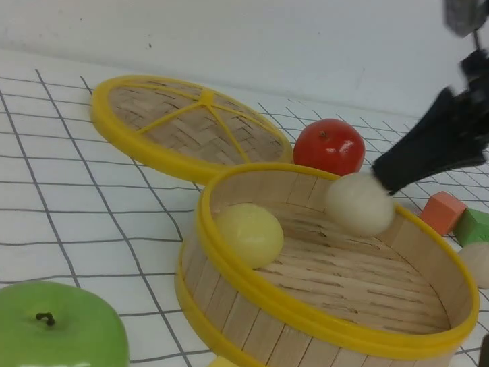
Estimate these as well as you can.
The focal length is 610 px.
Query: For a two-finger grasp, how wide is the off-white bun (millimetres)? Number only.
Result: 57
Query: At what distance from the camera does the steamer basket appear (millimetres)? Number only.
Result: 359
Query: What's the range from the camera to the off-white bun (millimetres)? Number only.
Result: 481
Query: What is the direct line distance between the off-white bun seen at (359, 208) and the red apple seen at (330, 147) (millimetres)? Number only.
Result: 165
